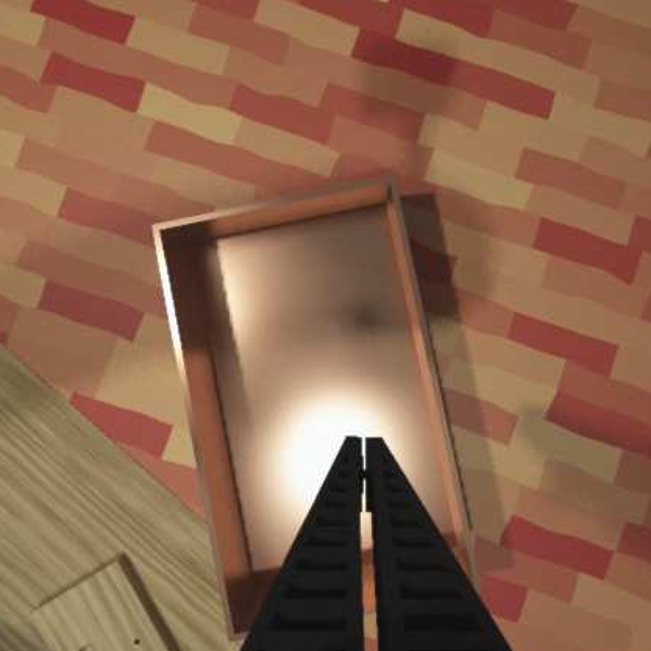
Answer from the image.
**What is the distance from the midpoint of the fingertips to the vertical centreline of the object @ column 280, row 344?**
3 cm.

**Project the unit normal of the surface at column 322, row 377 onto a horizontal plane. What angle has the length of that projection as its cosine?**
90°.

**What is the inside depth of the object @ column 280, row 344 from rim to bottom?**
5 cm.

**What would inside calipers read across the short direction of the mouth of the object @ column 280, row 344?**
15 cm.

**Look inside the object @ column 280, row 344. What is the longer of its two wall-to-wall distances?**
25 cm.

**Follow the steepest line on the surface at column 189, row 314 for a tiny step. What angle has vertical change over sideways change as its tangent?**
90°.

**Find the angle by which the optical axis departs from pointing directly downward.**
5°.

